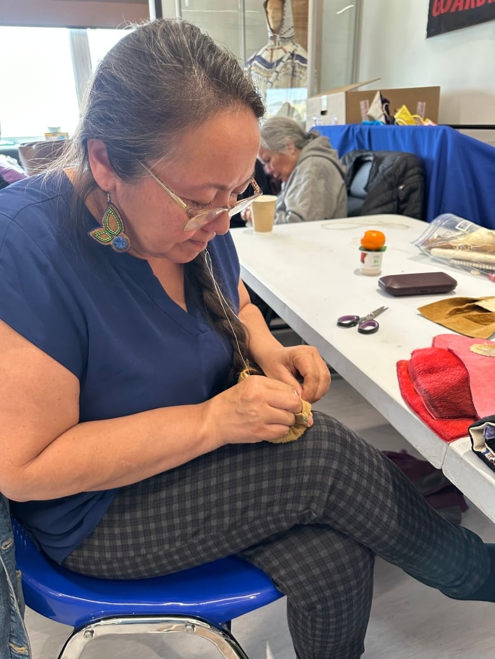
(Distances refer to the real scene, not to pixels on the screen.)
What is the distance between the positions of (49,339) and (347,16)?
13.9 feet

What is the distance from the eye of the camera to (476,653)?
1077mm

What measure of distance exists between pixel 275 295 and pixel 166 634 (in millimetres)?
857

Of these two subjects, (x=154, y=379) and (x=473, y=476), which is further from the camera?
(x=154, y=379)

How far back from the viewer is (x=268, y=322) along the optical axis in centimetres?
240

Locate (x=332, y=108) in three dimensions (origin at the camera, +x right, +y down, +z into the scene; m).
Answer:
(0.57, -1.50, 3.20)

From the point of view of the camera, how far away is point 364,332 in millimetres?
857

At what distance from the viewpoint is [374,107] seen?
281cm

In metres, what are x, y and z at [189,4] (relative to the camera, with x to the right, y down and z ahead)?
(-0.46, -2.60, 3.78)

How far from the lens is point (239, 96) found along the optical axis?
0.64m

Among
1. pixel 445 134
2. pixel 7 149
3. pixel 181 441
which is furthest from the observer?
pixel 7 149

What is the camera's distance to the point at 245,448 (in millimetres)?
730

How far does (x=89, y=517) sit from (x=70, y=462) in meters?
0.15

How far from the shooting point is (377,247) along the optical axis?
1.12 metres

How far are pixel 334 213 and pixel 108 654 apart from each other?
1.80 meters

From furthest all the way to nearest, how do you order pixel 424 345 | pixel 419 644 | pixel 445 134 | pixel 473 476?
pixel 445 134, pixel 419 644, pixel 424 345, pixel 473 476

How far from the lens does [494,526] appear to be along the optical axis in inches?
53.7

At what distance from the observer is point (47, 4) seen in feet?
14.2

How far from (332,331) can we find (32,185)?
55cm

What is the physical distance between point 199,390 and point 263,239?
2.79 ft

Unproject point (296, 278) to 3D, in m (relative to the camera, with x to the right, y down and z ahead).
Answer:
(0.12, -0.12, 1.14)

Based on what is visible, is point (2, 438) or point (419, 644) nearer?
point (2, 438)

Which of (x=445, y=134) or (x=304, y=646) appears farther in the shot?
(x=445, y=134)
